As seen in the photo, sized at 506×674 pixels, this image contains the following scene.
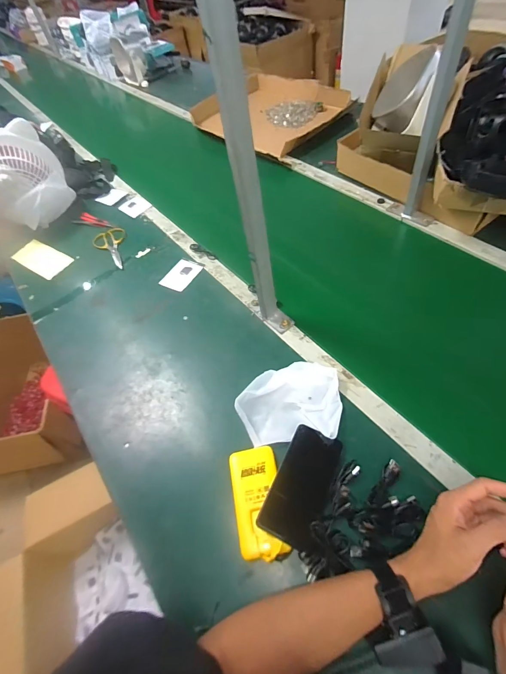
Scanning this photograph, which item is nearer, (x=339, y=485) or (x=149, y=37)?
(x=339, y=485)

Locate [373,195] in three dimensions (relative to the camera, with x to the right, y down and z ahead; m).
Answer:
(0.305, -0.359, 0.809)

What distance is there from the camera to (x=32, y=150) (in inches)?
32.22

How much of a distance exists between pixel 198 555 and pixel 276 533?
116 millimetres

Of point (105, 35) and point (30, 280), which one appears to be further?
point (105, 35)

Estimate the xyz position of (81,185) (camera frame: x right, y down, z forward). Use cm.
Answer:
(-53.8, -47.6, 100.3)

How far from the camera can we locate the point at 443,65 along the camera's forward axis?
53.5 cm

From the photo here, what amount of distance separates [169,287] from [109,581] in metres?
0.889

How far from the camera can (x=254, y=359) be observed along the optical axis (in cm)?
60.8

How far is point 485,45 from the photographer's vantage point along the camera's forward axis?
1553 millimetres

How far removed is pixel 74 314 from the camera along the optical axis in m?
0.725

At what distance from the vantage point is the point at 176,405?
56.9 centimetres

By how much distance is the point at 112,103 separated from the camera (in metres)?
1.664

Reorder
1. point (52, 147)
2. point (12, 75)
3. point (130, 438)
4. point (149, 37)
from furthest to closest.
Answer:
point (12, 75) → point (149, 37) → point (52, 147) → point (130, 438)

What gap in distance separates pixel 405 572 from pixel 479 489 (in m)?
0.127

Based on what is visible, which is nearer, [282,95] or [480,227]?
[480,227]

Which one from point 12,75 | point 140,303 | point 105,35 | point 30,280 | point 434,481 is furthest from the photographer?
point 12,75

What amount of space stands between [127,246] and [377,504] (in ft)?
2.596

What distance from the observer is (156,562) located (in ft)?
1.435

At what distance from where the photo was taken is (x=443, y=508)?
36.9cm

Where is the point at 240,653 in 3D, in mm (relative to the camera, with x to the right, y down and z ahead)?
(-12, 320, 324)

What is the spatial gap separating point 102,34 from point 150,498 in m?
1.939

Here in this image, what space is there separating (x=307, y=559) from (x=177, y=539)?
0.598ft
